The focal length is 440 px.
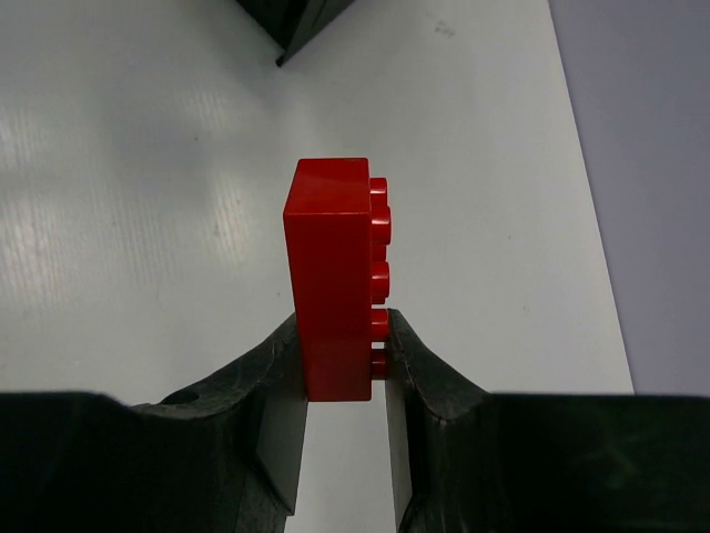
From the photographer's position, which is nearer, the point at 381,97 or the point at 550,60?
the point at 381,97

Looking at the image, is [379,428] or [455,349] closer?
[379,428]

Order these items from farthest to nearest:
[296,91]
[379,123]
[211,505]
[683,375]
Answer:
[683,375], [379,123], [296,91], [211,505]

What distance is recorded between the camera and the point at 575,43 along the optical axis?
53.4 cm

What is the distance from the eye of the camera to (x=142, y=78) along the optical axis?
35.9 centimetres

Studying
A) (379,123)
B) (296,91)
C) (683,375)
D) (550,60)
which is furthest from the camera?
(550,60)

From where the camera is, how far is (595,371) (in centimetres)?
52.4

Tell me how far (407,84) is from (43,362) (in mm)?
409

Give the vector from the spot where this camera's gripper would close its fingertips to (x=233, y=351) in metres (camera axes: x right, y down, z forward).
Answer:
(-0.104, 0.055, 0.218)

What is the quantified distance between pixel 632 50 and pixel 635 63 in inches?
0.58

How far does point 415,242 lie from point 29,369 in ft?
1.109

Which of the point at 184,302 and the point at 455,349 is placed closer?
the point at 184,302

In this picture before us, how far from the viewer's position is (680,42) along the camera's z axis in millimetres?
432

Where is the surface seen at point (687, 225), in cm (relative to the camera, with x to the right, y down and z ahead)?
(34.4, -4.1, 45.8)

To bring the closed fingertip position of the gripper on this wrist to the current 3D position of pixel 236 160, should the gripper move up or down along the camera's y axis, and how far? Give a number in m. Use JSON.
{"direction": "up", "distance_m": 0.110}

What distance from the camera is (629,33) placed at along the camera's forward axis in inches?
18.64

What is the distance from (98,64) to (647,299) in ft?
2.000

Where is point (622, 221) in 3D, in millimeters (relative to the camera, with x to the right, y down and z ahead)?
(313, -51, 521)

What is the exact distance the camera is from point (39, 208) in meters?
0.323

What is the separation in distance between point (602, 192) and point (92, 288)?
1.827 feet

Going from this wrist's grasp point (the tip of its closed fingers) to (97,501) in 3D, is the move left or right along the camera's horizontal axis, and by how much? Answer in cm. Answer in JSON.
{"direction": "left", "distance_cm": 1.7}

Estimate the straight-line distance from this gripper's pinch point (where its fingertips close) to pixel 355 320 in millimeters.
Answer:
38

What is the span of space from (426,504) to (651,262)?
0.544 meters

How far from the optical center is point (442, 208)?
1.512ft

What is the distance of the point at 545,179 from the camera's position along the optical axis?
0.521 metres

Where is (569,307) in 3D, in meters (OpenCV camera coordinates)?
(0.246, 0.051, 0.518)

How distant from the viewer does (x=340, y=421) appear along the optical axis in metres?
0.397
